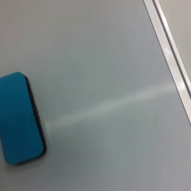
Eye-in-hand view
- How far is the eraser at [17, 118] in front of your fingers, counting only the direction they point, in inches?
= 9.3
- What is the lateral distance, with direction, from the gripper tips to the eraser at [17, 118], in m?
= left 0.089
